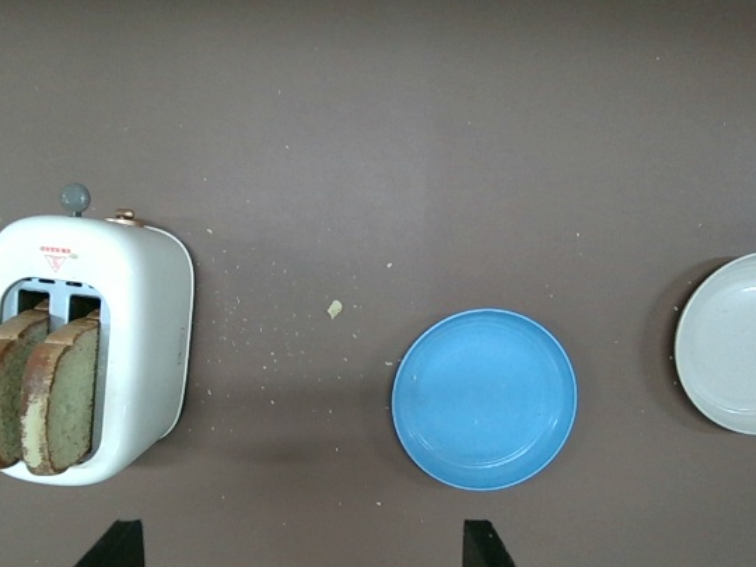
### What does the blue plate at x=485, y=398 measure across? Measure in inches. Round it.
about 8 in

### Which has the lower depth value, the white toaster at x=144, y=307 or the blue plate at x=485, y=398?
the white toaster

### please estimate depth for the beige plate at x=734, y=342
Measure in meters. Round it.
about 0.58 m

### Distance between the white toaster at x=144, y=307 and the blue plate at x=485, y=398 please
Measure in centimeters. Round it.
about 37 cm

